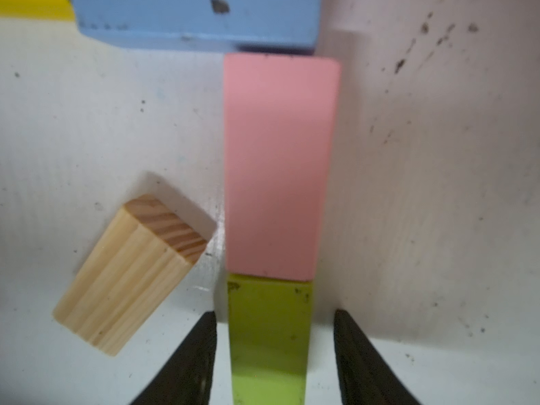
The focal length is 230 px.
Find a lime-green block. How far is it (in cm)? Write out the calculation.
Pixel: (269, 304)
Endpoints: (229, 339), (309, 339)
Size in pixels = 309 - 229 = 80 px
Physical size: about 2.8 cm
Depth = focal length * physical size / size in pixels = 230 * 2.8 / 80 = 8.1 cm
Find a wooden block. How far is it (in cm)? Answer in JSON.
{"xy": [148, 250], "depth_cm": 7.9}
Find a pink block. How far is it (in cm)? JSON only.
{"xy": [280, 90], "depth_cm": 5.8}
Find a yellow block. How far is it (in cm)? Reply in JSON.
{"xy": [52, 10], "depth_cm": 6.4}
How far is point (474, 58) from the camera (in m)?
0.067
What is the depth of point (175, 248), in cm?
7.9
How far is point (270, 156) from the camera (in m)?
0.063
